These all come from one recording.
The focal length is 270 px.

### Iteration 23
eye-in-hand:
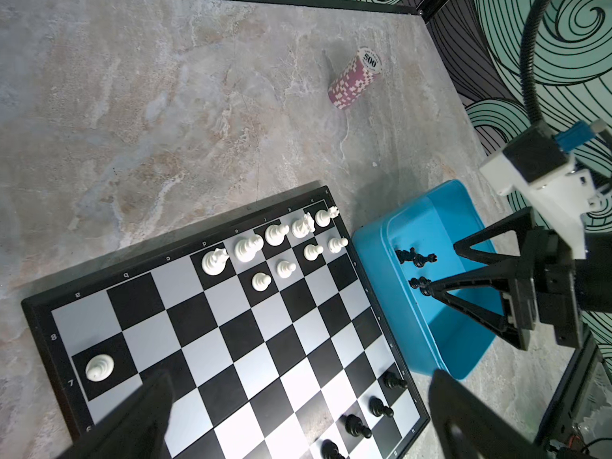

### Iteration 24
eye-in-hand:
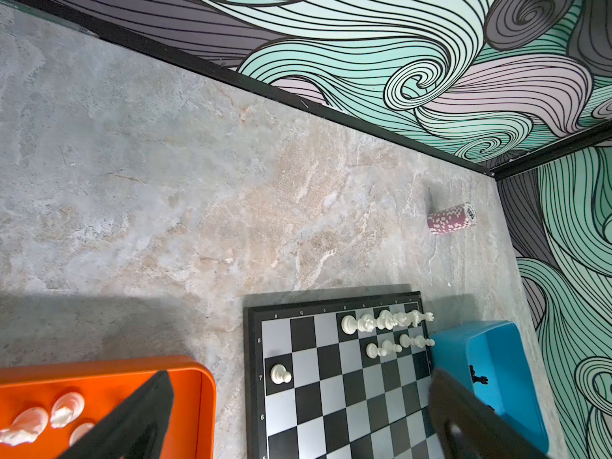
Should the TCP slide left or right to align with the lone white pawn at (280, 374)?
left

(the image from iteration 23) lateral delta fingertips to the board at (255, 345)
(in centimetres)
left by 3.8 cm

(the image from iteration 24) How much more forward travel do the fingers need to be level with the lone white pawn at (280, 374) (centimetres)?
11.1 cm

